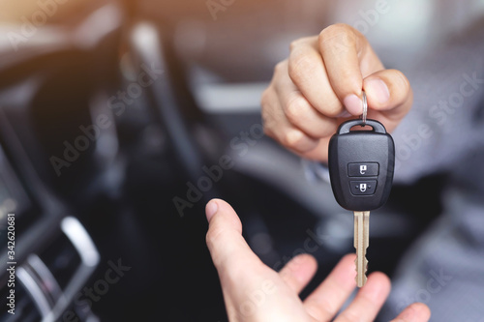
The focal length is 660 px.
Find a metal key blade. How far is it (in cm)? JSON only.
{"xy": [361, 245], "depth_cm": 36.0}
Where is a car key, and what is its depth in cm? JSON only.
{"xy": [361, 177], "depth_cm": 34.6}
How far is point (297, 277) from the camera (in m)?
0.449
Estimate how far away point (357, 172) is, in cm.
34.7
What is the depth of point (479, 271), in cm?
47.1
